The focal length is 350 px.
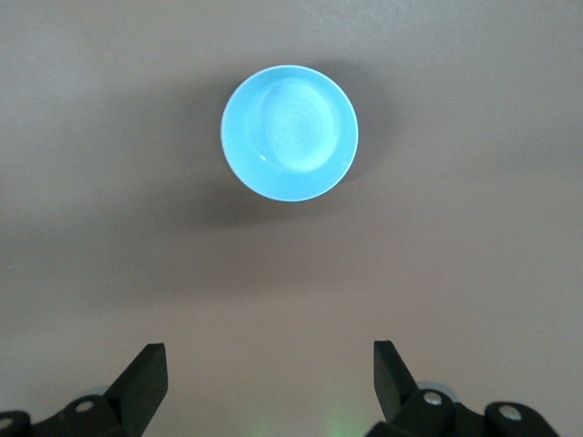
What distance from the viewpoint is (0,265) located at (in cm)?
44.6

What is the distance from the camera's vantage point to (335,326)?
1.484 ft

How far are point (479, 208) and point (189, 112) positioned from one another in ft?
1.034

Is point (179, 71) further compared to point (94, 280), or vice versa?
point (94, 280)

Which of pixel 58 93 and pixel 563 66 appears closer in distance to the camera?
pixel 563 66

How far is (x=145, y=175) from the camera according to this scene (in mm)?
381

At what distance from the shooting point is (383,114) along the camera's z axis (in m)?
0.338

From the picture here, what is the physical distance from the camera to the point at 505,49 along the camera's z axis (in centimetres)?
30.7

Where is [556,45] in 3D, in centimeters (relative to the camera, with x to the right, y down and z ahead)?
(22.7, -15.1, 30.3)

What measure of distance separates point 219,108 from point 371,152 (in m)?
0.156

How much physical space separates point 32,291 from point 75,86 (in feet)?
0.939

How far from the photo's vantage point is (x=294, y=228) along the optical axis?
0.397m

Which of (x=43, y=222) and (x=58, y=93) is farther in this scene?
(x=43, y=222)

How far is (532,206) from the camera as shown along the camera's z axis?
366mm

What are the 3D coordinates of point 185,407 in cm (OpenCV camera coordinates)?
(-16.8, 29.0, 54.1)

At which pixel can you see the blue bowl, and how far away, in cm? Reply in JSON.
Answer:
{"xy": [290, 132], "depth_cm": 35.2}

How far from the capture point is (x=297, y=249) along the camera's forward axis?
0.408m

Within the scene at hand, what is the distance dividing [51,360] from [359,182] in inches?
20.29
